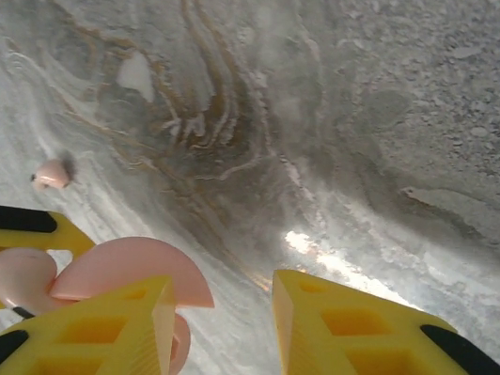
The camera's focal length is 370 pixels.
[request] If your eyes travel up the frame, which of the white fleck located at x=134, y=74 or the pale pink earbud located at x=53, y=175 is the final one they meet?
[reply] the white fleck
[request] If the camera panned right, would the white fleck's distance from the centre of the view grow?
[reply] yes
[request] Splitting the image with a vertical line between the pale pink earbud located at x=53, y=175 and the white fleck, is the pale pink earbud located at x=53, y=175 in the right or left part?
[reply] left
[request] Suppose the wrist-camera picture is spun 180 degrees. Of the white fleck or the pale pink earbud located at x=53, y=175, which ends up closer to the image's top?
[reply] the pale pink earbud
